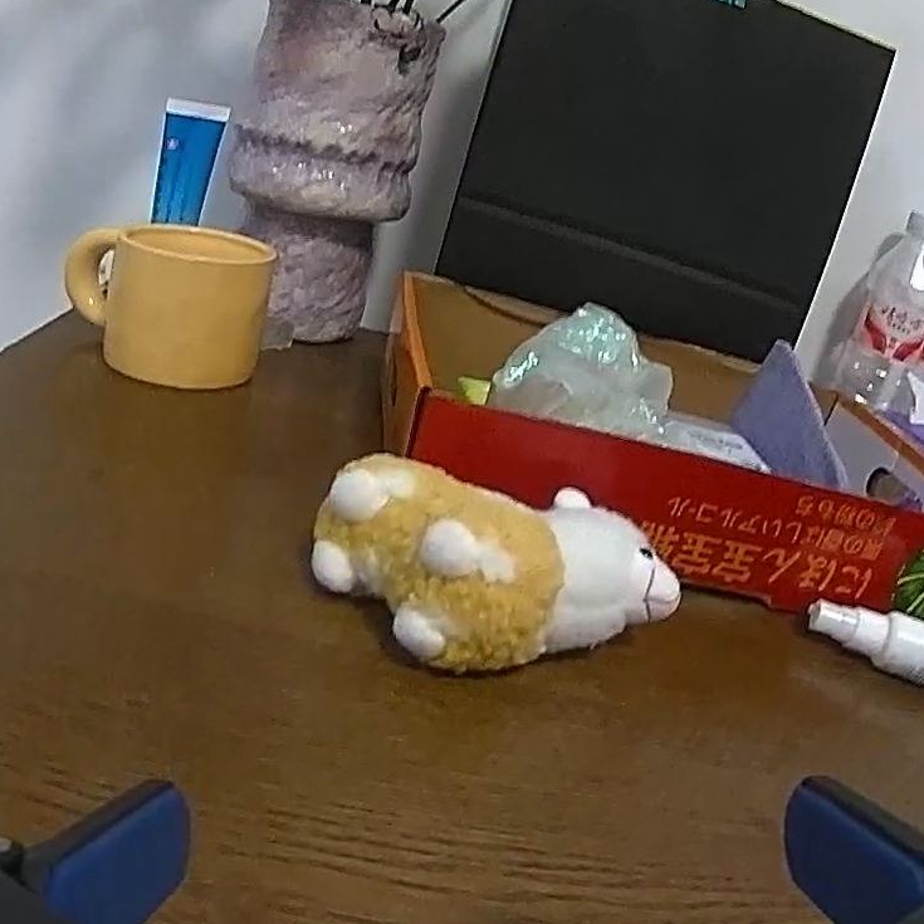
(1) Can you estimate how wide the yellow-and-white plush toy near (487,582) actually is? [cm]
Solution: 5.9 cm
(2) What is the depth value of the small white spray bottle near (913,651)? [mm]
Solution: 413 mm
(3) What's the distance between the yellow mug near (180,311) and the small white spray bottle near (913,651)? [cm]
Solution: 41.5 cm
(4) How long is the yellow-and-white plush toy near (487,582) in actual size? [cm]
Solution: 13.8 cm
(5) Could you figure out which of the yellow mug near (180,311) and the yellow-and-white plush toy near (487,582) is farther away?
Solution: the yellow mug
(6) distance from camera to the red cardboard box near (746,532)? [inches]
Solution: 16.7 in
